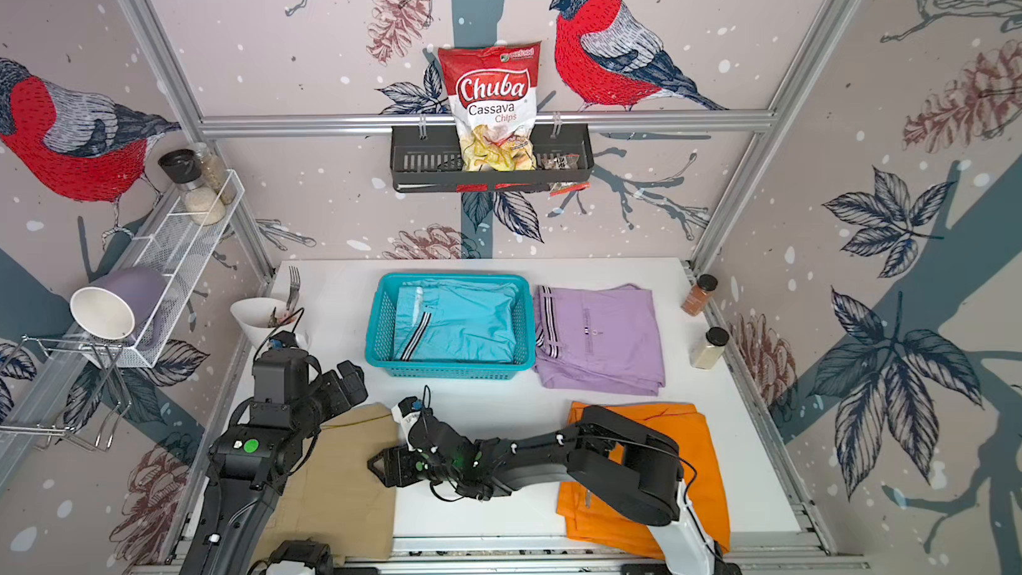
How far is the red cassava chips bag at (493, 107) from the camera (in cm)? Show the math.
Actual size ≈ 15.9 cm
Endpoints: (450, 108), (536, 106)
Apparent size = √((536 - 450)² + (108 - 106)²) = 86 px
Focal length ≈ 450 px
Depth = focal length · actual size / apparent size = 450 · 15.9 / 86 = 83.2 cm
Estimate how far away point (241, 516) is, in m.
0.455
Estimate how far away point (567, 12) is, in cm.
83.1
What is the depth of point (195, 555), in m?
0.433
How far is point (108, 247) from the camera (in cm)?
75.1
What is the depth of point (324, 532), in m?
0.786
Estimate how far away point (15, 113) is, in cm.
59.6
